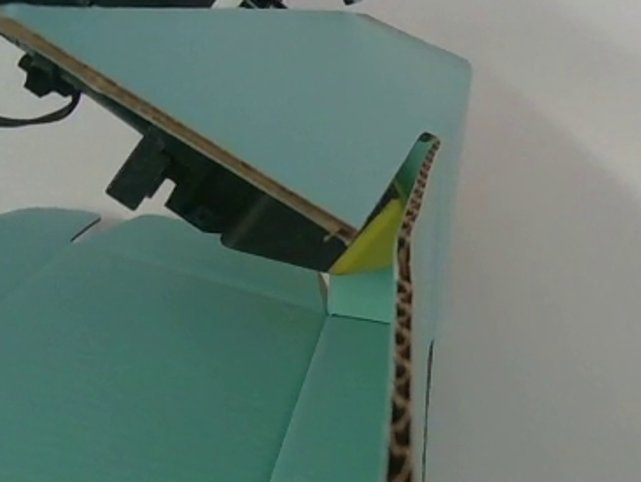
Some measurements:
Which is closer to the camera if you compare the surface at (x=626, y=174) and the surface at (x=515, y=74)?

the surface at (x=626, y=174)

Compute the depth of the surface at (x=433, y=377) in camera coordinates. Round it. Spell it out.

twenty-six centimetres

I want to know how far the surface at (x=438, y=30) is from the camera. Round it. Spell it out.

thirty-seven centimetres

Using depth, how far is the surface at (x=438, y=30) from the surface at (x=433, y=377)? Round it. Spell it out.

twenty centimetres

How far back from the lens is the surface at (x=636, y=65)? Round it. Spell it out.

thirty-three centimetres

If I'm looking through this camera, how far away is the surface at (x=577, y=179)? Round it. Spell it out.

thirty centimetres

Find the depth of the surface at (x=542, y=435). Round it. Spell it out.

twenty-four centimetres

